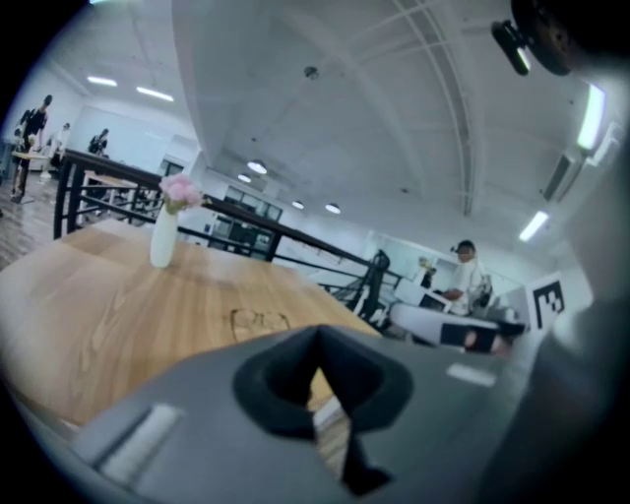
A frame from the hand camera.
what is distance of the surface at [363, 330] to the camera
0.56 metres

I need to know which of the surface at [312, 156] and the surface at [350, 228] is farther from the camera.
The surface at [350, 228]

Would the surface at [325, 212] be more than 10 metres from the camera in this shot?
No

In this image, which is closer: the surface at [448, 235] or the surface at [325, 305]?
The surface at [325, 305]

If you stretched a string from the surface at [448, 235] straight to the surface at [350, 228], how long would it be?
3.81 metres

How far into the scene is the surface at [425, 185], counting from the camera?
3.42 metres

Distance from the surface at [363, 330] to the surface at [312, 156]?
4.68 metres

